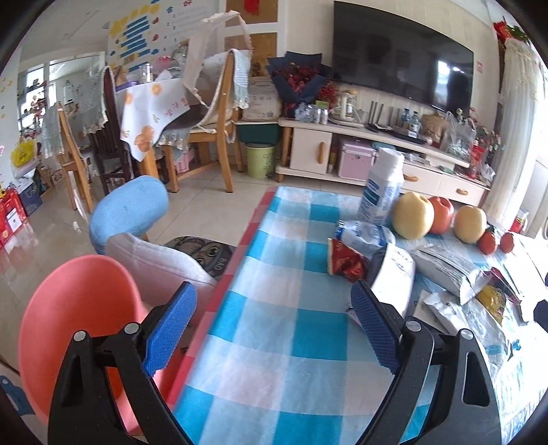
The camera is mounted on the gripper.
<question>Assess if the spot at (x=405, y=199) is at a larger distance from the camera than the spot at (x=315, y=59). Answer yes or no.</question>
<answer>no</answer>
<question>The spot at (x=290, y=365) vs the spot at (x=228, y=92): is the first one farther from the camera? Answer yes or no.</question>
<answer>no</answer>
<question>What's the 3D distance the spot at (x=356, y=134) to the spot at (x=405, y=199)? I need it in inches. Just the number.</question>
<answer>41.8</answer>
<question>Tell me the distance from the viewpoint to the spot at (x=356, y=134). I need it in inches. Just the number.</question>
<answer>46.0</answer>
